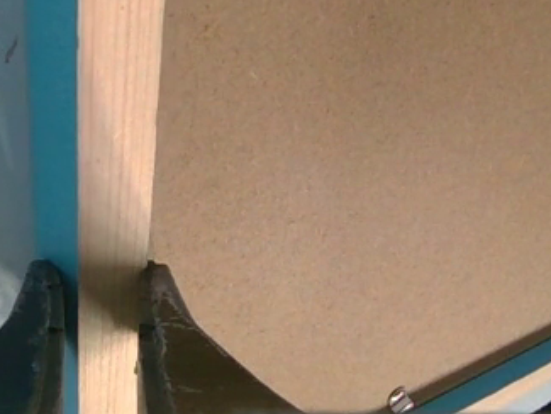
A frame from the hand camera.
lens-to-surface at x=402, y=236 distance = 21.0 centimeters
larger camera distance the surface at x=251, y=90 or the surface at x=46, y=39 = The surface at x=251, y=90
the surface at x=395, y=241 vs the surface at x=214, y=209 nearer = The surface at x=214, y=209
